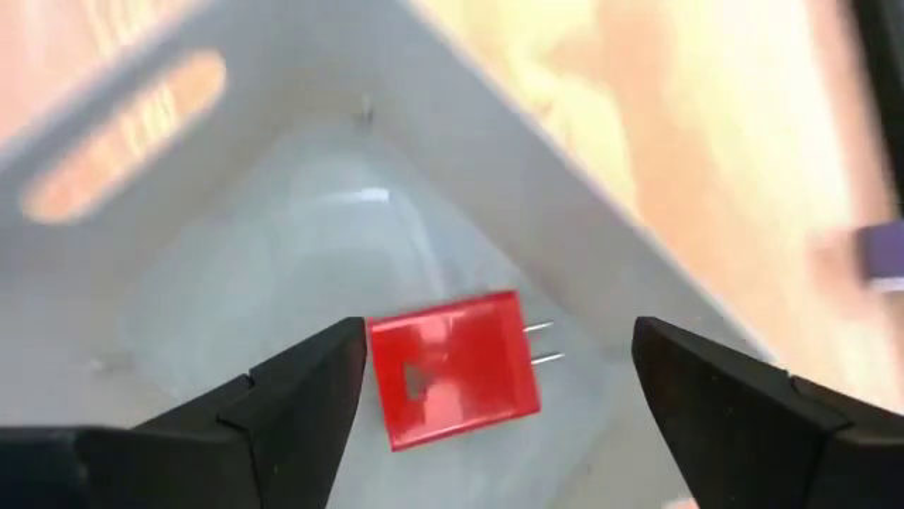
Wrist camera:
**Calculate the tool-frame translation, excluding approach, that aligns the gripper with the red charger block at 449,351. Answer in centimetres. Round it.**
You'd move 1 cm left and 3 cm down.

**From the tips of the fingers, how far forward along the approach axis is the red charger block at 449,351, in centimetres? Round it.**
4 cm from the fingertips.

